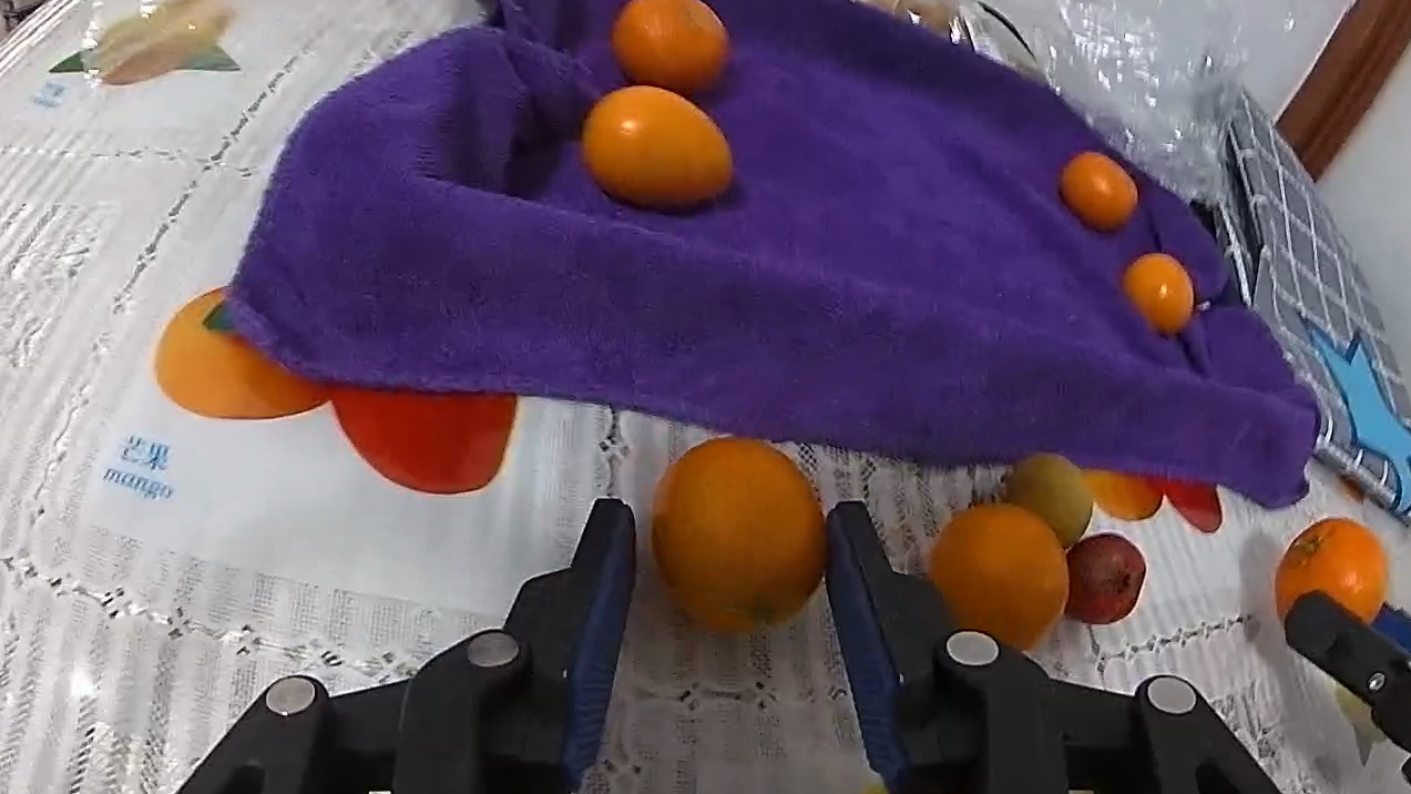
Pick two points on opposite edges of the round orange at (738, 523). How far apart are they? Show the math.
Physical size: about 3.5 cm
Opposite edges: (738, 439), (738, 633)
Apparent size = 633 - 439 = 194 px
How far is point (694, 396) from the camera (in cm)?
14.8
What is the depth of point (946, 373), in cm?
15.1
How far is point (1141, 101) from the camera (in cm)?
32.8
